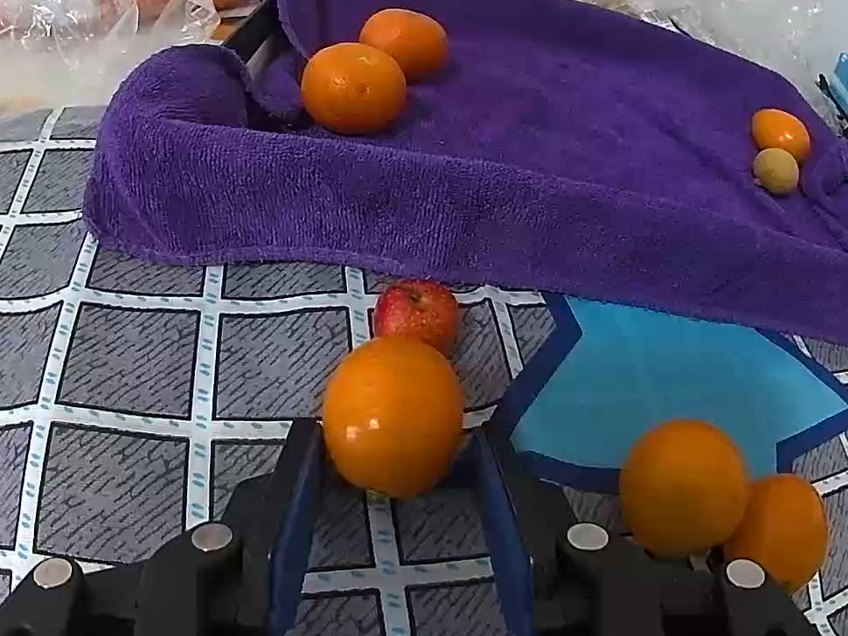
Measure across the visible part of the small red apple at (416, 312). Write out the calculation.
True span: about 2.2 cm
Edges: (377, 301), (460, 326)
Apparent span = sqrt((460 - 377)^2 + (326 - 301)^2) = 87 px
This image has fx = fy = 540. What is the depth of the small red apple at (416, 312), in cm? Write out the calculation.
Distance from the camera = focal length * true span / apparent span = 540 * 2.2 / 87 = 13.7 cm
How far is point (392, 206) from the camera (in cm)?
14.6
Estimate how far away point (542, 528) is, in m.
0.08
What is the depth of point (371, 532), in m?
0.11
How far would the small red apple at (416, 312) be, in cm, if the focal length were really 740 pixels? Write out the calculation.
Distance from the camera = focal length * true span / apparent span = 740 * 2.2 / 87 = 18.7 cm
